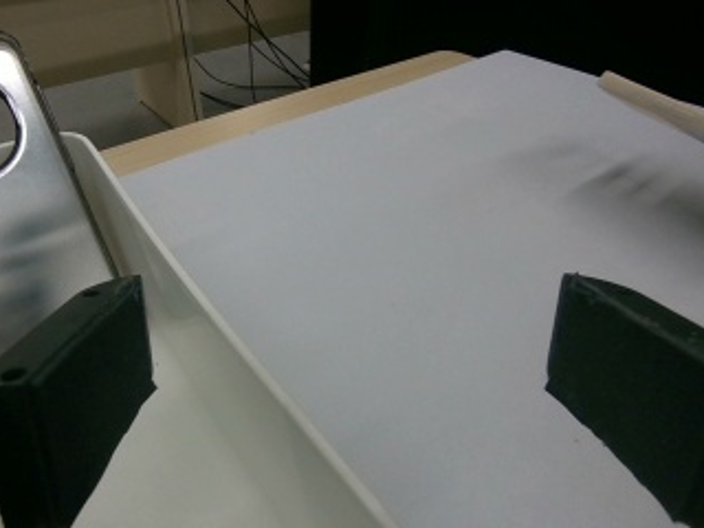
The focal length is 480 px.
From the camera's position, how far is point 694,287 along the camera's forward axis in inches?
12.34

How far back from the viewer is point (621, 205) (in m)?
0.379

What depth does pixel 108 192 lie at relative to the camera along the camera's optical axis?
0.702 feet

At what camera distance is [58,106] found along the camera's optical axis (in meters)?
2.020

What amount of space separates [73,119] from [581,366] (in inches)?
90.40

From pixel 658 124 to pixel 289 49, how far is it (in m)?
1.850

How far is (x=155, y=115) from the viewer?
1.976 meters

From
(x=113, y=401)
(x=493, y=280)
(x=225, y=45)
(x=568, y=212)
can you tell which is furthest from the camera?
(x=225, y=45)

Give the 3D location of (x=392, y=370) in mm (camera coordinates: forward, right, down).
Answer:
(249, 21, 55)

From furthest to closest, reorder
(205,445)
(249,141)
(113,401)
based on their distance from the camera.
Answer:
1. (249,141)
2. (205,445)
3. (113,401)

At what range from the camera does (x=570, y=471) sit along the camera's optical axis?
0.216m

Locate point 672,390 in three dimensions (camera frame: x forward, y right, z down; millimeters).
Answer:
(75, 47, 19)

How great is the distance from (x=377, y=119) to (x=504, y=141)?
12.2cm

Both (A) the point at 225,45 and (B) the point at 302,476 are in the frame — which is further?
(A) the point at 225,45

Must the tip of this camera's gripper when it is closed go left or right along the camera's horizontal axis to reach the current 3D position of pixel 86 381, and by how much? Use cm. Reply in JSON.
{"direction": "left", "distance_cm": 4.1}

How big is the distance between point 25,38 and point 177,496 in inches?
61.49

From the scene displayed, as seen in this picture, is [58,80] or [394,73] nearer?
[394,73]

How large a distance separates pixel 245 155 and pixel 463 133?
0.676 feet

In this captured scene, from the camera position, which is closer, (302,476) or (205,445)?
(302,476)

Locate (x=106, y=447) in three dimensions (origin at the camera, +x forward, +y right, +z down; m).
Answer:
(0.076, -0.041, 0.031)

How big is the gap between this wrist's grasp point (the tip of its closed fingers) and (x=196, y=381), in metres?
0.135

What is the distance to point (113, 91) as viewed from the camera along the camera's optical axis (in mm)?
2159

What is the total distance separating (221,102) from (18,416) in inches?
85.14

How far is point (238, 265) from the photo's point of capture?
303mm

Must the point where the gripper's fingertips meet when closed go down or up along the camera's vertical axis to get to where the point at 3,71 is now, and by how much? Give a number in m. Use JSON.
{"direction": "up", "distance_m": 0.100}

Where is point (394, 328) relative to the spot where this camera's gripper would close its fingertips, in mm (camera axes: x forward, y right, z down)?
(157, 24, 29)

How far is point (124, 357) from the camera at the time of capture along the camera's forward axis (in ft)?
0.273
